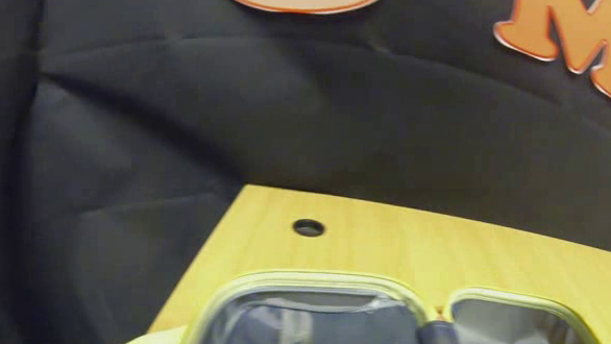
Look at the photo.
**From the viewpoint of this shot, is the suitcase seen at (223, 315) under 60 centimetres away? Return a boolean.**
true

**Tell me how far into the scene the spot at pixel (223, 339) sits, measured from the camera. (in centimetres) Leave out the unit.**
28.3

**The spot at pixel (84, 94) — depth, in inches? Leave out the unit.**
22.4

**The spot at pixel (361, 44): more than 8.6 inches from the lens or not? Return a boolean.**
true

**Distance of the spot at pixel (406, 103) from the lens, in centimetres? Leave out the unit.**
57.2

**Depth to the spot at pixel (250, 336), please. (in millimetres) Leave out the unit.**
295

